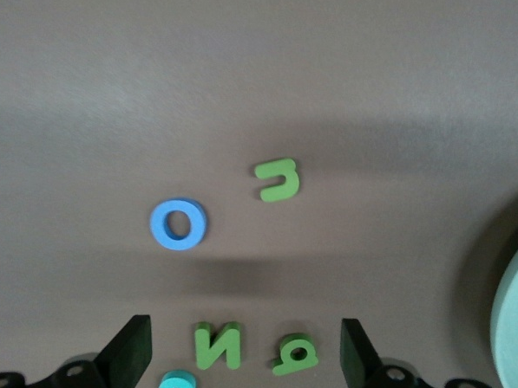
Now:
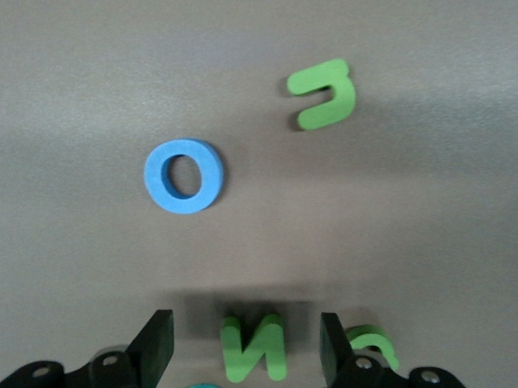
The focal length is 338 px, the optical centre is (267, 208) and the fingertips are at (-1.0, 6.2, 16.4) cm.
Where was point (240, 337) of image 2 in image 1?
[208, 337]
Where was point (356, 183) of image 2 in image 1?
[296, 238]
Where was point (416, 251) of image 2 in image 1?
[335, 285]
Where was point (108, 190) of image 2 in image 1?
[120, 230]
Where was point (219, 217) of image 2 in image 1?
[201, 253]
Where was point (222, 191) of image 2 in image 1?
[204, 236]
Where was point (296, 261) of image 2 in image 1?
[253, 286]
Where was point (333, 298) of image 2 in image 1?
[277, 313]
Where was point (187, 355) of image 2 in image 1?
[168, 349]
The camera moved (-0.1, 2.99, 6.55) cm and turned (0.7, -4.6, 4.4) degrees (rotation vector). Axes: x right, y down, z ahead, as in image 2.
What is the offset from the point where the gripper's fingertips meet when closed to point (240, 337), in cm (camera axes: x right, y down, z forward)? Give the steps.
Same point in image 1: (208, 337)
Lens distortion: small
Without the rotation = (208, 337) rotated by (-0.7, 4.6, -4.4) degrees = (246, 344)
Disparity in y = 344 − 337 = 7 px, too small to triangulate
Depth by eye ≈ 15.5 cm
Right of the camera = (x − centre x) × depth ÷ focal length = (240 − 267) × 15.5 ÷ 338 = -1.2 cm
Down from the camera = (y − centre y) × depth ÷ focal length = (337 − 208) × 15.5 ÷ 338 = 5.9 cm
Offset = (right, down, depth) − fingertips = (-1.2, 5.9, 15.5) − (-1.0, 6.2, 16.4) = (-0.2, -0.3, -0.9) cm
Between the fingers? yes
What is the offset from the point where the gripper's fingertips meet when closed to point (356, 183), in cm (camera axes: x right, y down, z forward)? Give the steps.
Same point in image 1: (296, 238)
Lens distortion: small
Without the rotation = (296, 238) rotated by (-0.7, 4.6, -4.4) degrees = (326, 239)
Disparity in y = 239 − 183 = 56 px
Pixels from centre = 239 − 208 = 31 px
Depth = (focal length × move down − pixels from centre × move ahead) ÷ disparity = (338 × 2.99 − 31 × 6.55) ÷ 56 = (1010.62 − 203.05) ÷ 56 = 807.57 ÷ 56 = 14.4 cm
Right of the camera = (x − centre x) × depth ÷ focal length = (356 − 267) × 14.4 ÷ 338 = 3.8 cm
Down from the camera = (y − centre y) × depth ÷ focal length = (183 − 208) × 14.4 ÷ 338 = -1.1 cm
Offset = (right, down, depth) − fingertips = (3.8, -1.1, 14.4) − (-1.0, 6.2, 16.4) = (4.8, -7.3, -2.0) cm
Between the fingers? no
